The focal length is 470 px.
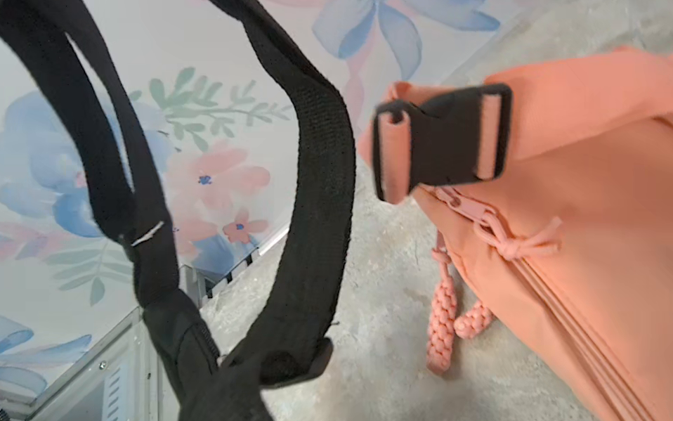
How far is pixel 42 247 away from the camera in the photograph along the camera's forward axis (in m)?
0.483

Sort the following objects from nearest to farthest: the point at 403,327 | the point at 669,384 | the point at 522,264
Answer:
the point at 669,384 → the point at 522,264 → the point at 403,327

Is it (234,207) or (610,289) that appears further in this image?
(234,207)

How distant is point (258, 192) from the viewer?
51.0cm

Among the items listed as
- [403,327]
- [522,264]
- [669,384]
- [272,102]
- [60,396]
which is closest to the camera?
[669,384]

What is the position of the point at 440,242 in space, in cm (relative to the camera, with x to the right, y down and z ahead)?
(7.0, 2.1, 31.1)

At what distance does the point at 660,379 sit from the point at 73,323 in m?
0.569

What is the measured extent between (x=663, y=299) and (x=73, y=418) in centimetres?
56.8

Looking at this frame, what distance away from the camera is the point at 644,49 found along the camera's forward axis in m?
0.308

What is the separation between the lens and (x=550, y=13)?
0.378m

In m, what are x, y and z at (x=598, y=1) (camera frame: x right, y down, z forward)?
(0.202, -0.149, 0.353)

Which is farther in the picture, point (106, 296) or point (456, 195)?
point (106, 296)

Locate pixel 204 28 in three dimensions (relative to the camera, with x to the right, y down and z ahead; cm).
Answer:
(-10.3, -13.5, 40.0)

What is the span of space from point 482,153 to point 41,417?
0.586 metres

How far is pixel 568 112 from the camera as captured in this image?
237 mm

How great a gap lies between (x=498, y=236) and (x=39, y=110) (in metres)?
0.367

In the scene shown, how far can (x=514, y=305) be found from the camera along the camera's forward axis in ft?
0.824

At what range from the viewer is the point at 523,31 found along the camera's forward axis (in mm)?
385

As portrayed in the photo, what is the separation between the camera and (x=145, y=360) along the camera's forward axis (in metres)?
0.496

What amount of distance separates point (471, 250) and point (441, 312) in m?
0.042

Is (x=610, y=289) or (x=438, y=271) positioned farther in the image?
(x=438, y=271)

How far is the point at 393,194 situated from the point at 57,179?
360mm

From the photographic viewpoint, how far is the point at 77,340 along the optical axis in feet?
1.873
